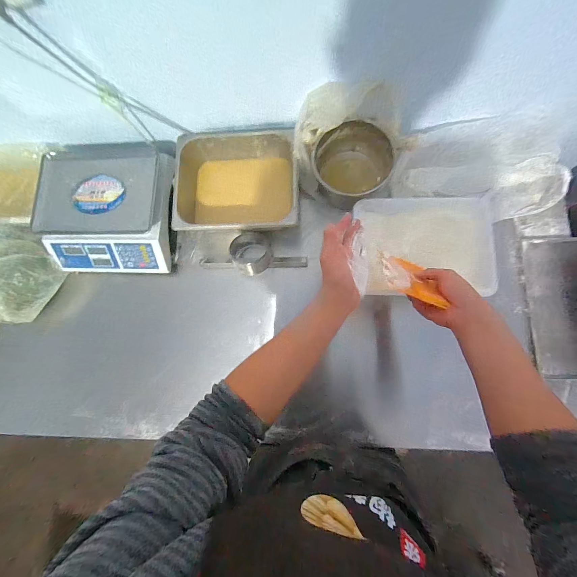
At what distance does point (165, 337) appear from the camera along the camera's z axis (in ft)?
2.48

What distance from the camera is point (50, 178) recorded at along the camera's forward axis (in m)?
0.68

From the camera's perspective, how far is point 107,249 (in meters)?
0.70

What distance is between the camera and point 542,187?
2.190 ft

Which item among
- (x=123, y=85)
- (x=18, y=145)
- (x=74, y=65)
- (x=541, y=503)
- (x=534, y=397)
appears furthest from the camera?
(x=18, y=145)

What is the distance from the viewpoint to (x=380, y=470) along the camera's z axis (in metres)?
0.46

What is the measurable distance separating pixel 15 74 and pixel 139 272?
0.57 meters

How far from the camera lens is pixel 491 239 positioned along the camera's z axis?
0.60 metres

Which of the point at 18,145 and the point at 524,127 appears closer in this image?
the point at 524,127

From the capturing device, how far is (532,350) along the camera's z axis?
0.64 meters

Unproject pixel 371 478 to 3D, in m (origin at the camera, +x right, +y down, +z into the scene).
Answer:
(0.140, 0.323, 0.438)

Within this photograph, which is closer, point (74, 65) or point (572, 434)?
point (572, 434)

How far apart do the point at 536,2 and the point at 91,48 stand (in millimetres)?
970

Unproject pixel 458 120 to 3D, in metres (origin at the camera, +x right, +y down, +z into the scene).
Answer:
(0.432, -0.429, 0.656)

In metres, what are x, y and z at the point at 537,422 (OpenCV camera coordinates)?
(0.303, 0.163, 0.313)

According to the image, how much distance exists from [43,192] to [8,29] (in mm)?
353

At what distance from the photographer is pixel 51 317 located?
0.79 m

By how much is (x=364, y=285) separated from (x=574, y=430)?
0.30m

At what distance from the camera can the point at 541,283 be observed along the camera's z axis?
65.8cm

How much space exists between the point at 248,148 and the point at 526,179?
29.23 inches

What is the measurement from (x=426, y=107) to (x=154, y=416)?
1.07 meters

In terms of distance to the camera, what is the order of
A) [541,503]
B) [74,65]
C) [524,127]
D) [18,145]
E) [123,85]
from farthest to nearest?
[18,145] > [524,127] > [123,85] > [74,65] > [541,503]

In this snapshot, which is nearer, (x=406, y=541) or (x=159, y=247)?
(x=406, y=541)
